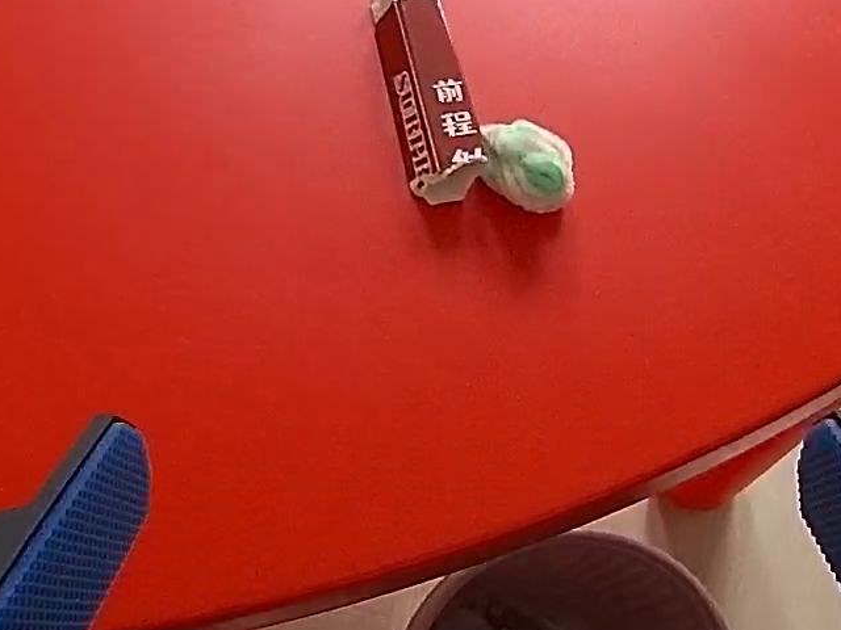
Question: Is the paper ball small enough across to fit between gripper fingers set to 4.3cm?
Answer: Yes

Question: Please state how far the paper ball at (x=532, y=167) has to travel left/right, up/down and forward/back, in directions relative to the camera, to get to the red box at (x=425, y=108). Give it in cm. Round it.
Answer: Left by 3cm, up by 2cm, forward by 1cm

